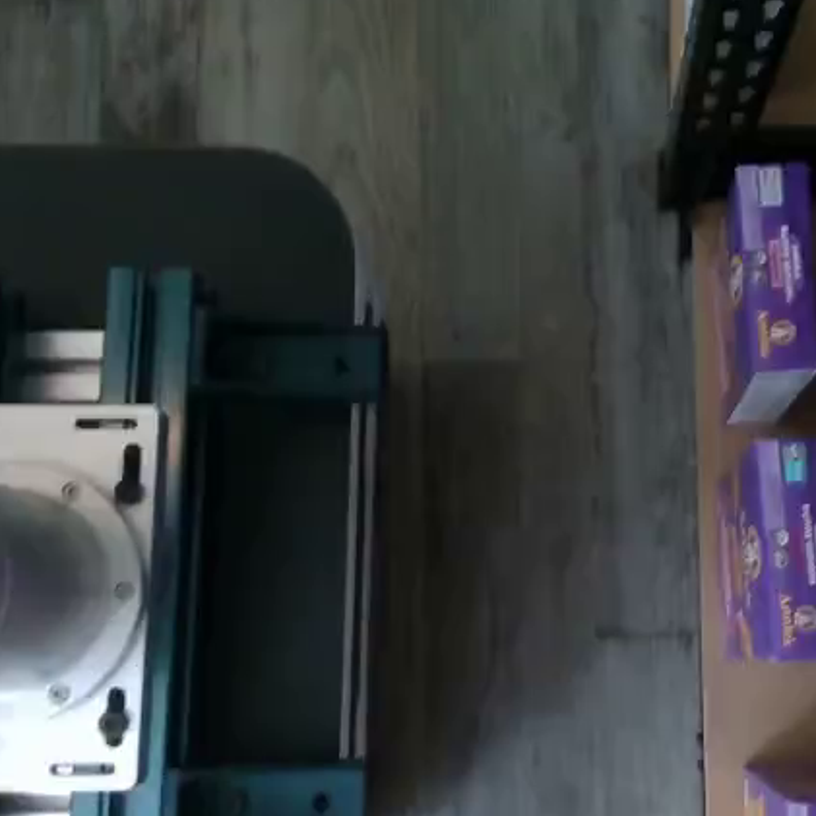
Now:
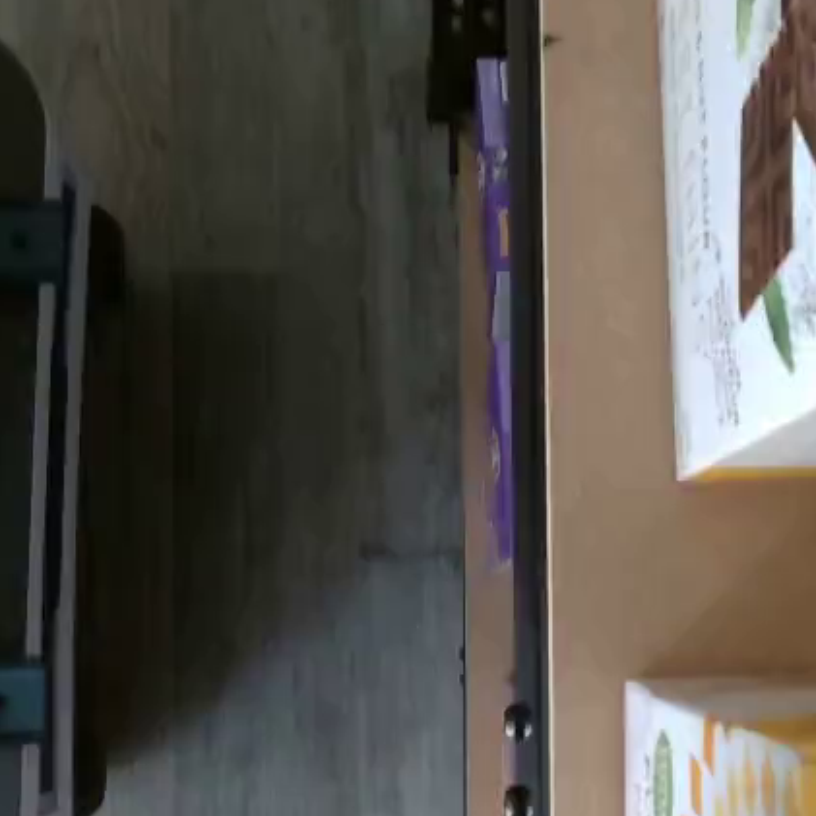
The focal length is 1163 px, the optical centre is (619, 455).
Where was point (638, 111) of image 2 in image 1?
out of view
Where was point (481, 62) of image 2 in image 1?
[744, 169]
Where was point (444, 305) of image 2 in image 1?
[674, 391]
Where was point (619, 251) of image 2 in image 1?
out of view
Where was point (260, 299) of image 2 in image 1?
[502, 389]
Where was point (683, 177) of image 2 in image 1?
out of view
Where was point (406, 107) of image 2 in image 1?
[636, 201]
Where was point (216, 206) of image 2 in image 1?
[461, 301]
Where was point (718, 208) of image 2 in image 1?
out of view
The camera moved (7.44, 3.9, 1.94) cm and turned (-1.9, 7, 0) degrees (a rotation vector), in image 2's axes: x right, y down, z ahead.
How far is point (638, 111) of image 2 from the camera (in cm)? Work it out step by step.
In image 1: out of view, so can't triangulate
Depth by eye ~ 27.7 cm
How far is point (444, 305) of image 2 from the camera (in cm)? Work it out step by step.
In image 1: (674, 391)
Lens distortion: small
With the camera's turn undone = (674, 391) rotated by (1.9, -7, 0) degrees = (532, 352)
Shift in x = 532 - 444 = 88 px
Pixels from centre = 532 - 619 = -87 px
Depth = (focal length * move right - pixels from centre * move ahead) / shift = (1163 * 7.44 - (-87) * 1.94) / 88 = (8652.72 - (-168.78)) / 88 = 8821.5 / 88 = 100.2 cm
